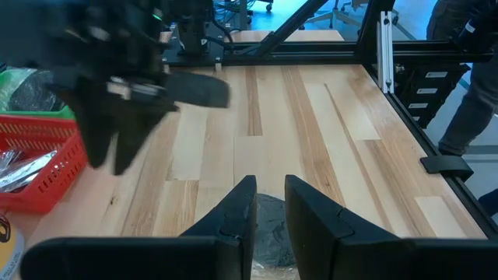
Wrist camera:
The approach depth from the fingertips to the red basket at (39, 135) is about 221 mm.
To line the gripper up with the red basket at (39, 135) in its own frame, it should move 296 mm to the left and 50 mm down.
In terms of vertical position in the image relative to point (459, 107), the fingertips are further down.
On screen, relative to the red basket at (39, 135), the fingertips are lower.
